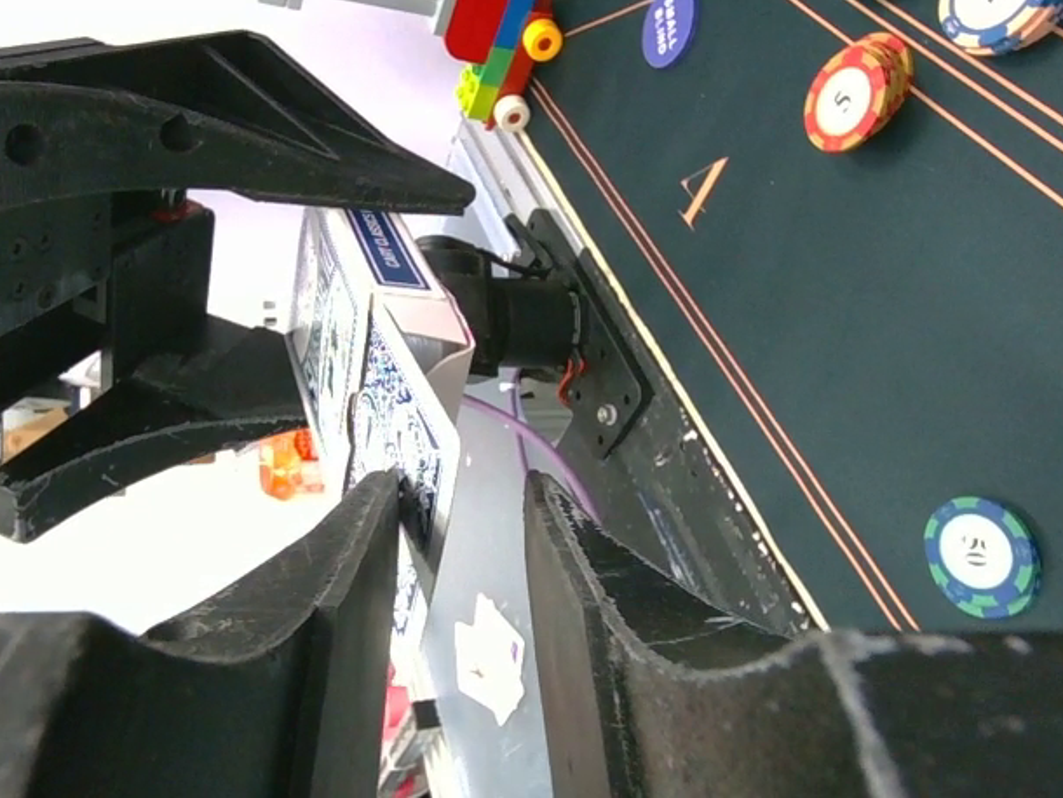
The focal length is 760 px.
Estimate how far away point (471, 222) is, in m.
0.72
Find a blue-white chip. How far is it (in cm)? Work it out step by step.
Position in the image: (980, 544)
Endpoints: (981, 499), (981, 617)
Apparent size = 617 − 499 = 118 px
Real size ≈ 4.5 cm
Depth = focal length × real size ÷ apparent size = 760 × 4.5 ÷ 118 = 29.0 cm
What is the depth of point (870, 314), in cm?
32.7
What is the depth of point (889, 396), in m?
0.32
